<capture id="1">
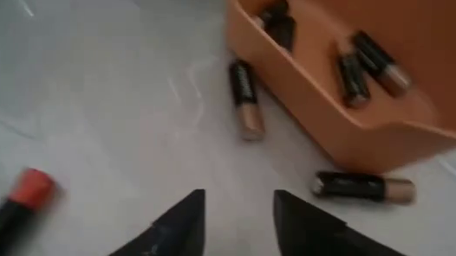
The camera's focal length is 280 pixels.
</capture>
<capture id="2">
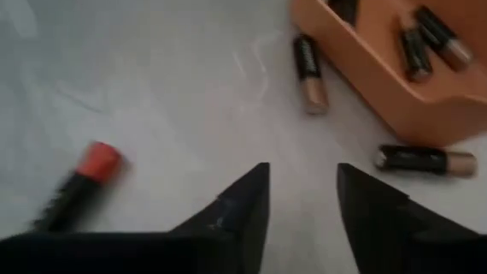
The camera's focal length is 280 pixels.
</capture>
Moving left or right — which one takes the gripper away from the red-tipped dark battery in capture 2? right
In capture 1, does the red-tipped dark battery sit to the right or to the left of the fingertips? left
